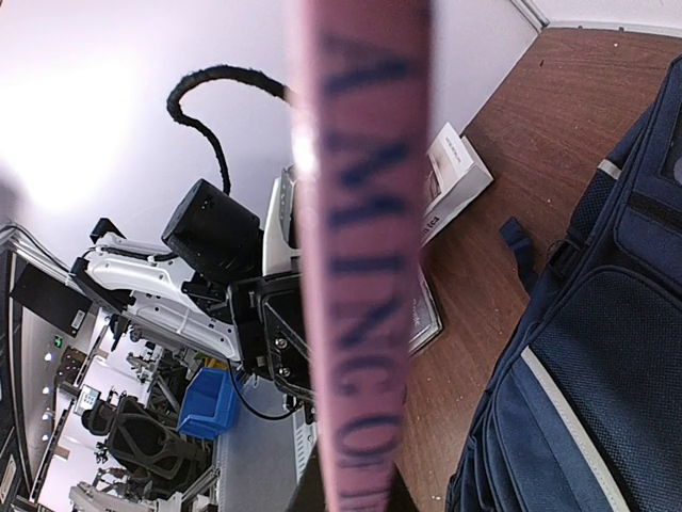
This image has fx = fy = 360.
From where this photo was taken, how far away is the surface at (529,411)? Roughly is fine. The surface at (529,411) lies at roughly 0.22 m from the camera.
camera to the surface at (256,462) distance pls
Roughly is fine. Measured from the camera, the surface at (256,462) is 0.65 m away.
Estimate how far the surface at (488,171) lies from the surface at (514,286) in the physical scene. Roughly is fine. The vector from the surface at (514,286) to the surface at (488,171) has a length of 0.20 m.
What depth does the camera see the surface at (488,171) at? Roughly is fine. The surface at (488,171) lies at roughly 0.49 m from the camera.
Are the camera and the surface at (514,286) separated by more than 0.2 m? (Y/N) Y
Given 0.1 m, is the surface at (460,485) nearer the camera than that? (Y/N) N
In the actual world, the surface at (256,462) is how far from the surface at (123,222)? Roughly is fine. From the surface at (256,462) to the surface at (123,222) it is 0.57 m.
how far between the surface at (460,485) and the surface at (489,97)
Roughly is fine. The distance of the surface at (460,485) from the surface at (489,97) is about 0.65 m.
